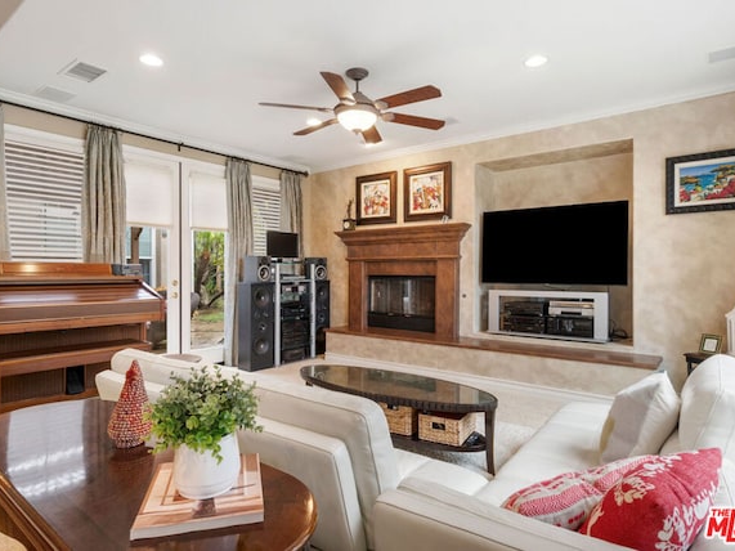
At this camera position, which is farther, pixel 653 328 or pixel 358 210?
pixel 358 210

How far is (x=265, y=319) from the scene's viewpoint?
529cm

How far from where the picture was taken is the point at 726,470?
3.57 feet

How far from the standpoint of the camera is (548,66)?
10.8ft

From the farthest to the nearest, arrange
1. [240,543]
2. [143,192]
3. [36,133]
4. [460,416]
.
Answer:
[143,192] > [36,133] > [460,416] > [240,543]

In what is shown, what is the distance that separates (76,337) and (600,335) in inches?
192

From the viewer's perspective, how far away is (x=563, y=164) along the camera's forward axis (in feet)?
16.1

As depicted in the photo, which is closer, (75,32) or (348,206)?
(75,32)

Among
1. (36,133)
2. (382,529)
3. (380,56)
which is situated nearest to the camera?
(382,529)

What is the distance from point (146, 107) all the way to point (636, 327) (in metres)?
4.99

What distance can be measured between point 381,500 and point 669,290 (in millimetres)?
3981

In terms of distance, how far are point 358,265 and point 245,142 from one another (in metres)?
2.10

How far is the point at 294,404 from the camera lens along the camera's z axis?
1347mm

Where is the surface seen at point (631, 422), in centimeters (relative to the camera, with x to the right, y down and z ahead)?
(97, 54, 163)

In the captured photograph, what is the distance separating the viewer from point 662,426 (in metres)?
1.58

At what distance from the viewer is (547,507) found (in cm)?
104

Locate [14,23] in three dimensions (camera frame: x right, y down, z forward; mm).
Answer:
(-2173, -1549, 2607)

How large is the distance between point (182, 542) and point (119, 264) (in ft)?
12.2

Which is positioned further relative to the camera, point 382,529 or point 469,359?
point 469,359

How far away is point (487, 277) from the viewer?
199 inches

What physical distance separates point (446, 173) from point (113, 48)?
3.52m

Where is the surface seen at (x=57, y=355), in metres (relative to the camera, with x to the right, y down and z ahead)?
(-2.35, 0.61, 3.21)

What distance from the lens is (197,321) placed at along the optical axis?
204 inches
